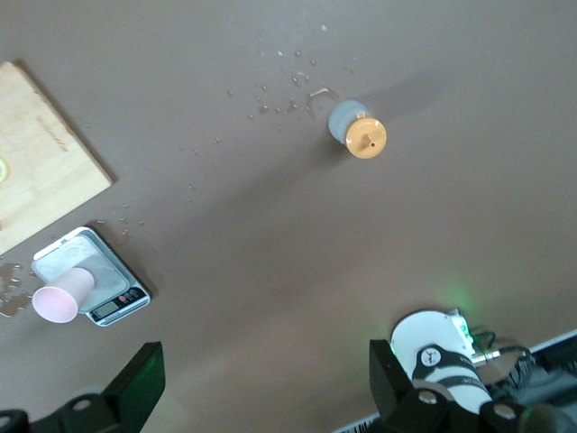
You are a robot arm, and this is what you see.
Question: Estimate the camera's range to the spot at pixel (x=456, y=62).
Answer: 0.563 meters.

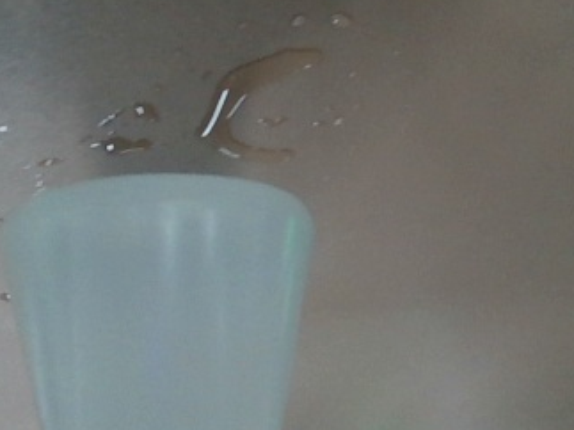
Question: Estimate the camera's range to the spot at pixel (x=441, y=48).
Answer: 0.253 meters.

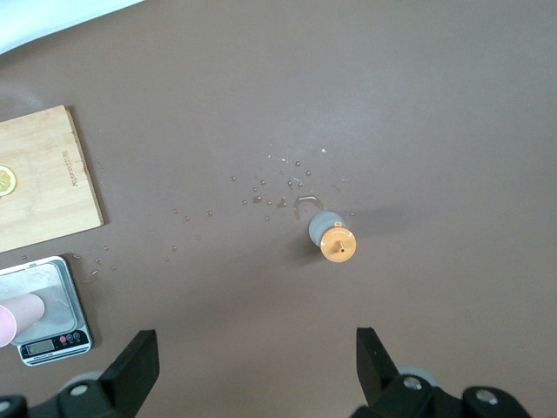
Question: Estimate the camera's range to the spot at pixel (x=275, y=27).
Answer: 0.627 meters.

